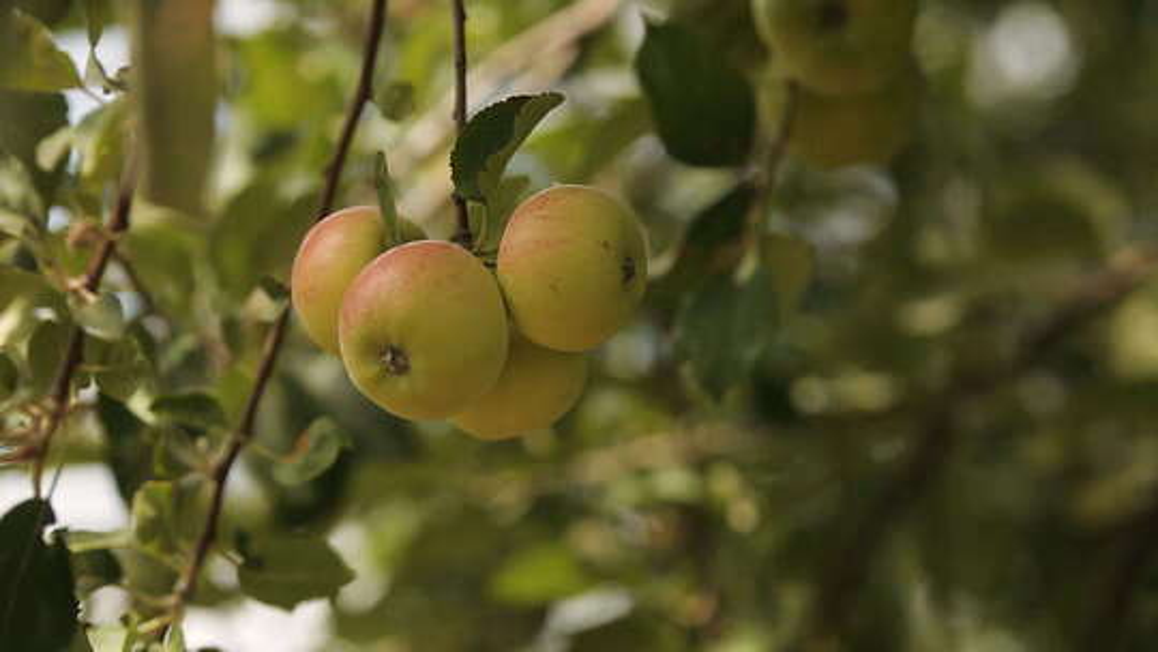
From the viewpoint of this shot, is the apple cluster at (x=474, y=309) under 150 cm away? Yes.
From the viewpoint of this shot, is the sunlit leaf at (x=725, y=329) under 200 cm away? Yes.
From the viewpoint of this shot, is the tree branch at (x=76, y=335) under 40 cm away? No.
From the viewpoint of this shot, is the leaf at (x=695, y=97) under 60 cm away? No.
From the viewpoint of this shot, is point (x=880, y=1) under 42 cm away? No.
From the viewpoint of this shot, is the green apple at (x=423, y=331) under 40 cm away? No.
